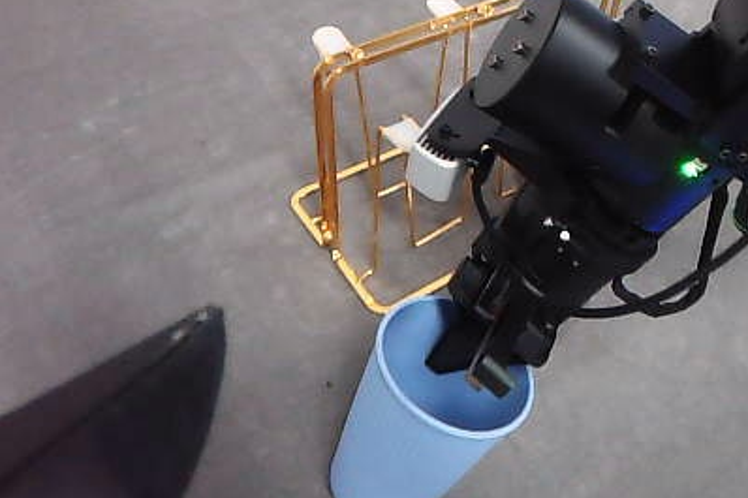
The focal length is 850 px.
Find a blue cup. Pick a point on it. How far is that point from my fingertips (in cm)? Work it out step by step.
Where the fingertips would meet: pixel (492, 329), depth ≈ 13.3 cm
Blue cup: pixel (423, 427), depth ≈ 37.4 cm
Forward = object depth - fingertip depth = 37.4 - 13.3 = 24.1 cm
Right of the fingertips ≈ -3.0 cm
Down from the fingertips ≈ 9.2 cm
Straight-line distance = sqrt(forward^2 + right^2 + down^2) = sqrt(24.1^2 + (-3.0)^2 + 9.2^2) = 26.0 cm
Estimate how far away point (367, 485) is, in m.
0.437
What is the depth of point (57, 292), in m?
0.561
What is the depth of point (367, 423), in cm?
40.9
